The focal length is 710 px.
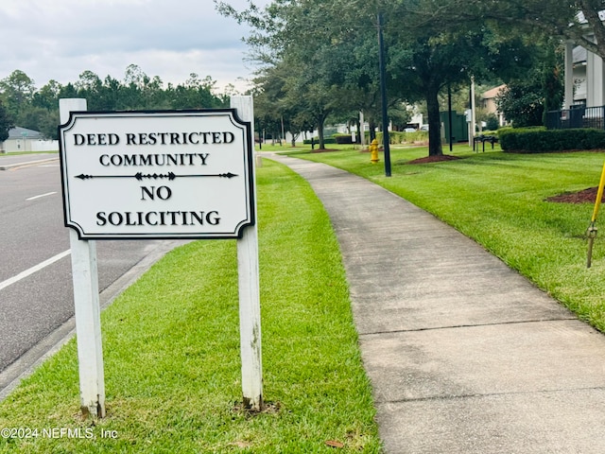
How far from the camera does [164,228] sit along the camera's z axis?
3807mm

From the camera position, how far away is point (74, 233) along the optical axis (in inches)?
154

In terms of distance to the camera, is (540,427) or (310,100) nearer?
(540,427)

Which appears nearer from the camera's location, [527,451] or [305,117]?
[527,451]

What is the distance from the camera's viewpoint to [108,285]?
816 cm

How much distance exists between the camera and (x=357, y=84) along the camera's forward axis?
25047mm

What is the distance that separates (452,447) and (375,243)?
5.96 m

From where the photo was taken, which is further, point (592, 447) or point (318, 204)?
point (318, 204)

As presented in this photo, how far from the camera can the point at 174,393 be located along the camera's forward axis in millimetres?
4238

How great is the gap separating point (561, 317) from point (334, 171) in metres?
20.1

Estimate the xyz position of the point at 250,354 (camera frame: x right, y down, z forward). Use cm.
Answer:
(-28, 70, 390)

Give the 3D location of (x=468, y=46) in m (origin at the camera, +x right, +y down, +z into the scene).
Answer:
(5.47, -5.94, 23.48)

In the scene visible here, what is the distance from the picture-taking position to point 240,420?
386 centimetres

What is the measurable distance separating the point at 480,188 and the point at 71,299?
973 cm

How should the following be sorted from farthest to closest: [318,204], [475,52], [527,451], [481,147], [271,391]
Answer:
1. [481,147]
2. [475,52]
3. [318,204]
4. [271,391]
5. [527,451]

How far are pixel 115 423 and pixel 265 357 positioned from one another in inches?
51.1

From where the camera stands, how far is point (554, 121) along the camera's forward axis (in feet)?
94.5

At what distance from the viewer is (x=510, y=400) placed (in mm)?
4012

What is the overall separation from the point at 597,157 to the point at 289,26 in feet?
33.2

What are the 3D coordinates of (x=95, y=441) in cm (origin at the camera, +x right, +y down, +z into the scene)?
(-107, 111, 368)

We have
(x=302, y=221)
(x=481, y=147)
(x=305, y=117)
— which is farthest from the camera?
(x=305, y=117)

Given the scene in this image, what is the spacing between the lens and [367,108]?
4044 centimetres

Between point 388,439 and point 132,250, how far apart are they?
7.68 metres
